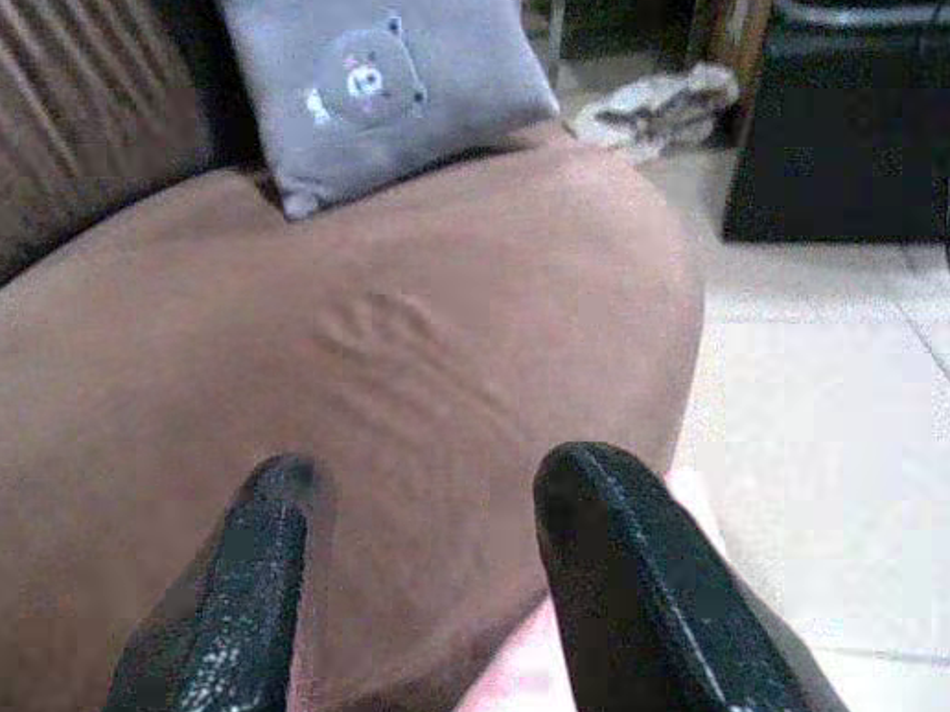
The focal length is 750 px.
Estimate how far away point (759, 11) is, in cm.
138.7
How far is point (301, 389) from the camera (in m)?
0.42
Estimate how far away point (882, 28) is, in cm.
104.1
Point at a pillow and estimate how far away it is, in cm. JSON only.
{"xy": [382, 72], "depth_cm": 58.0}
